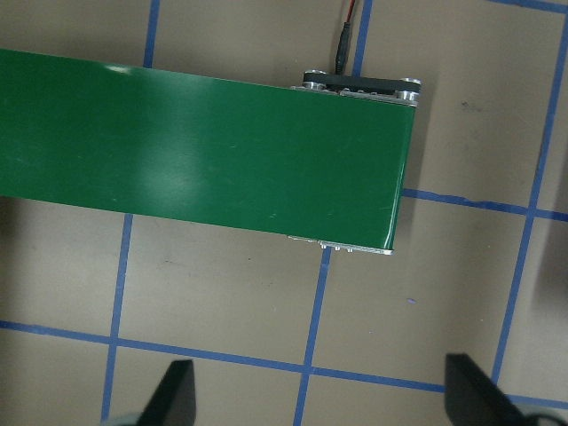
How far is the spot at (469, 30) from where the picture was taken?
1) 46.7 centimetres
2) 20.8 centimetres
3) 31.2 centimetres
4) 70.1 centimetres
1
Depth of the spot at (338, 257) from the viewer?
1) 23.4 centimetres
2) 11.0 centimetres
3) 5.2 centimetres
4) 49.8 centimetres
4
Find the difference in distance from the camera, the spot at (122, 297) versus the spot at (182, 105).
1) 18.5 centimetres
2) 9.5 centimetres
2
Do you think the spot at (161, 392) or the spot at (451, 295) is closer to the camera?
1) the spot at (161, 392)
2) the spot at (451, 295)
1
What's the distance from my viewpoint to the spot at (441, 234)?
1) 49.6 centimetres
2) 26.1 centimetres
1
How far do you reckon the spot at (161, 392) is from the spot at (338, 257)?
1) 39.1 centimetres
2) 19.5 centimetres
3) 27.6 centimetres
1
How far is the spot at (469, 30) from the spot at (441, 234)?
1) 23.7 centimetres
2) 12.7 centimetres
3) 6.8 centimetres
1
